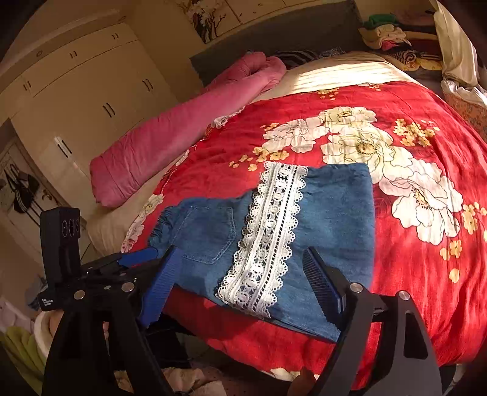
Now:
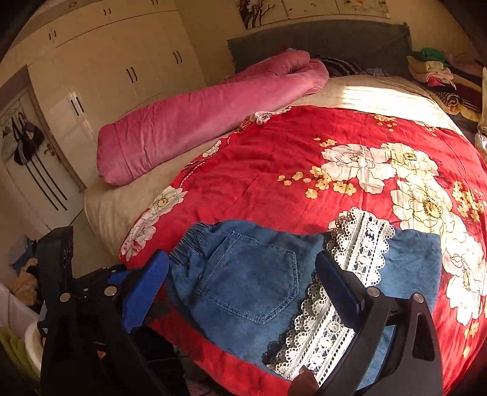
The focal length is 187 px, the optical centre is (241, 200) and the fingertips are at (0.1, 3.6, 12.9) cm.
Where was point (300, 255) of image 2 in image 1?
[235, 208]
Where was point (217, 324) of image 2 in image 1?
[179, 269]
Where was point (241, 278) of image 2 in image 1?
[196, 235]
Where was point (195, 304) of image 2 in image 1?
[166, 259]
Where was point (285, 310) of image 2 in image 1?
[228, 251]
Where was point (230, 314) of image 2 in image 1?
[188, 260]
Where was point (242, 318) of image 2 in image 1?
[197, 262]
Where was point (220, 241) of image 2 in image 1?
[181, 214]
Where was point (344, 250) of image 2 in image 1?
[263, 193]
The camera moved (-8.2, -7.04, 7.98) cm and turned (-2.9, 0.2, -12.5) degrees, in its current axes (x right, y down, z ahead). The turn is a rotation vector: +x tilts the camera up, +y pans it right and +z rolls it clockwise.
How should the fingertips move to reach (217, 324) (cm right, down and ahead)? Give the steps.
Match in image 1: (179, 269)
Lens distortion: too large to triangulate
Depth ~ 17.5 cm
Right of the camera ~ -2.7 cm
Down from the camera ~ 13.9 cm
Offset = (right, down, depth) - fingertips = (-2.7, 13.9, 17.5) - (0.1, 3.6, 12.9) = (-2.8, 10.3, 4.6) cm
If I closed now, would that point be between the fingertips? no
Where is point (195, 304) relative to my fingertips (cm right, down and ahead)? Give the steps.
Match in image 1: (166, 259)
Lens distortion: too large to triangulate
Depth ~ 19.0 cm
Right of the camera ~ -5.5 cm
Down from the camera ~ 12.1 cm
Offset = (right, down, depth) - fingertips = (-5.5, 12.1, 19.0) - (0.1, 3.6, 12.9) = (-5.6, 8.5, 6.1) cm
If I closed now, would that point be between the fingertips? no
